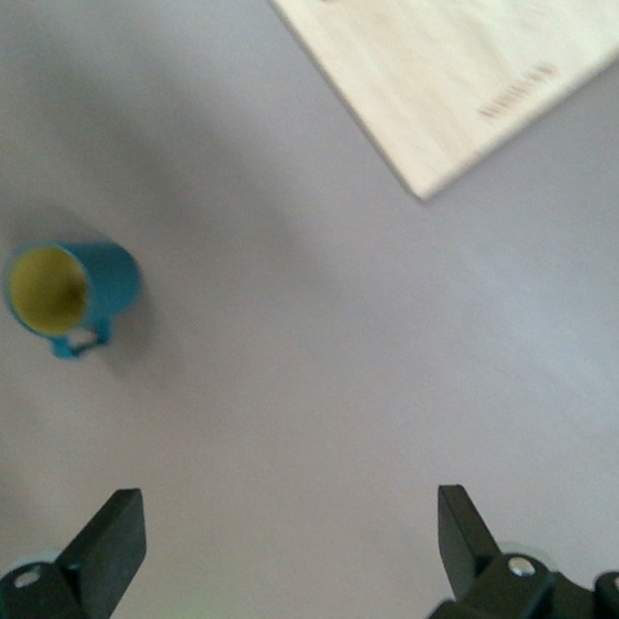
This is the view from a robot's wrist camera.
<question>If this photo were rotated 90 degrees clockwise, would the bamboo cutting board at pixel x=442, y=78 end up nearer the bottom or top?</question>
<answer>bottom</answer>
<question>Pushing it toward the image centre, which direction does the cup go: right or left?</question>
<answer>right</answer>
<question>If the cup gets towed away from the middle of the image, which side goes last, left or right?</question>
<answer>right</answer>
